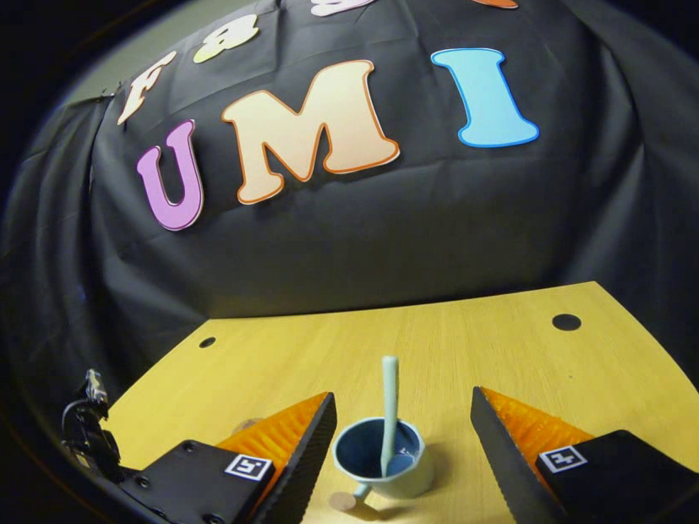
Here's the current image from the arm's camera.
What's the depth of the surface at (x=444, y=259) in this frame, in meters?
~0.533 meters
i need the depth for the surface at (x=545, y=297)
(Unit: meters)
~0.444 meters
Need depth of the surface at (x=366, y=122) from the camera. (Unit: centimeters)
~47.0 centimeters
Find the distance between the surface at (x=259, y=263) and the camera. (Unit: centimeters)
~64.1 centimeters
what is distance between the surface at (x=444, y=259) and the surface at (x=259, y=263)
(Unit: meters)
~0.427 meters
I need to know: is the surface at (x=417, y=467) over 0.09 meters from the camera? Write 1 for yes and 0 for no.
1
